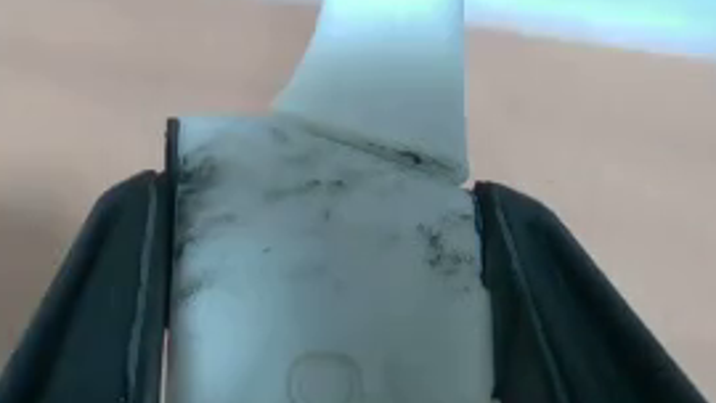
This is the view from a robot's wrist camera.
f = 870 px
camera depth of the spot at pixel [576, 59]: 24.1 inches
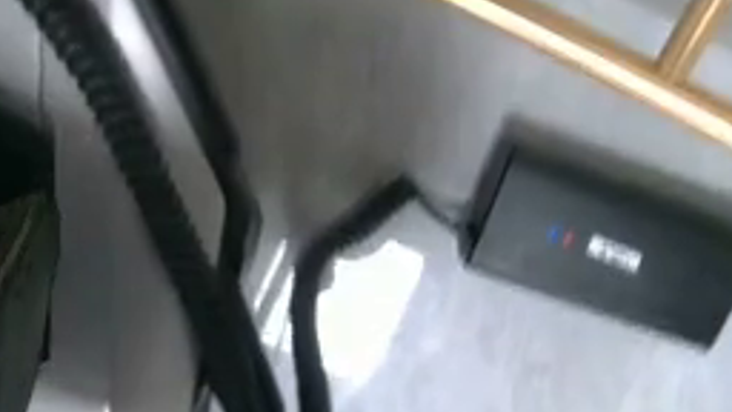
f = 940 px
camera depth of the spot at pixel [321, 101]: 28.5 inches
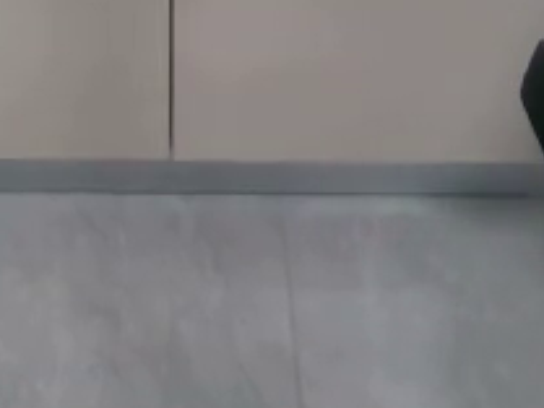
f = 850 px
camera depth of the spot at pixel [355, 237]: 39.0 inches
